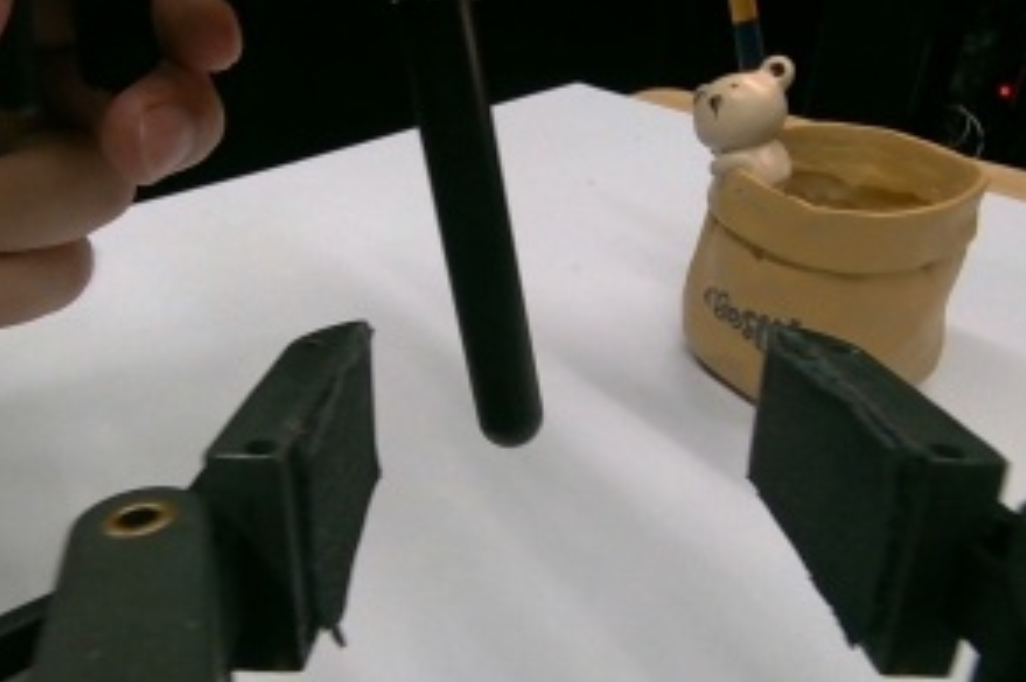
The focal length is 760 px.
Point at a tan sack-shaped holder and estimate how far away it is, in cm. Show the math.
Position in the image: (828, 257)
Endpoints: (702, 233), (946, 296)
Size in pixels = √((946 − 702)² + (296 − 233)²) = 252 px
Actual size ≈ 7.4 cm
Depth = focal length × actual size / size in pixels = 760 × 7.4 / 252 = 22.3 cm
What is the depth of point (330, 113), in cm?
70.0
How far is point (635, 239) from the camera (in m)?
0.370
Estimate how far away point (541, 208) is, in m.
0.408
